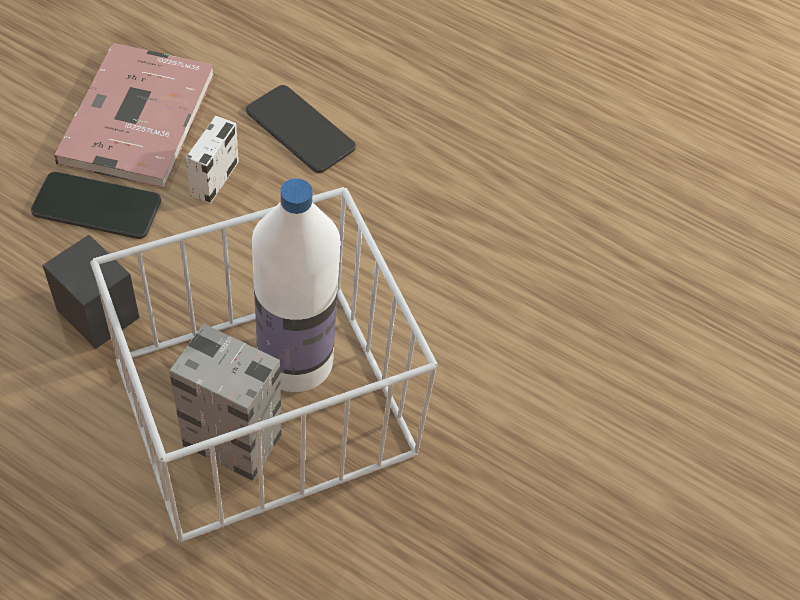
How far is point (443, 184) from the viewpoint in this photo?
1461 mm

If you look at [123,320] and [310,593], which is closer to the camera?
[310,593]

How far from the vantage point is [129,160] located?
1.416 m

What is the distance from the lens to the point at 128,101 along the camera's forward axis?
147.1 cm

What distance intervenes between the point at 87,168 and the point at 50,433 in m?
0.377

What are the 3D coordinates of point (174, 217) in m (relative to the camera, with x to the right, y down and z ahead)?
(-0.284, -0.104, 1.396)

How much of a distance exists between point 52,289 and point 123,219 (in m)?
0.154

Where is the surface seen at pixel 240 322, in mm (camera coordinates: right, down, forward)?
(-189, 27, 1310)

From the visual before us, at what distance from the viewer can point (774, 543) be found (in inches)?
47.91

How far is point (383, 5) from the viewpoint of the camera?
164.2 cm

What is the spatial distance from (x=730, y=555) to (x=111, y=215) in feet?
2.731

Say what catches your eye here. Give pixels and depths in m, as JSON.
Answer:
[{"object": "phone", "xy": [301, 128], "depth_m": 1.484}]

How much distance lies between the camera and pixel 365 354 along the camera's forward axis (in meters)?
1.302

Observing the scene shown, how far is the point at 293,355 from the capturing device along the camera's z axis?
1.204m

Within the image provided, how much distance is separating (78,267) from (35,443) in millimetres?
198

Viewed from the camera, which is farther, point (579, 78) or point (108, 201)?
point (579, 78)

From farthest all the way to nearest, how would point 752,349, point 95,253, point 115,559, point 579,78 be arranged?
point 579,78 → point 752,349 → point 95,253 → point 115,559

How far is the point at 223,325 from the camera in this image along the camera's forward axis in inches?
51.34
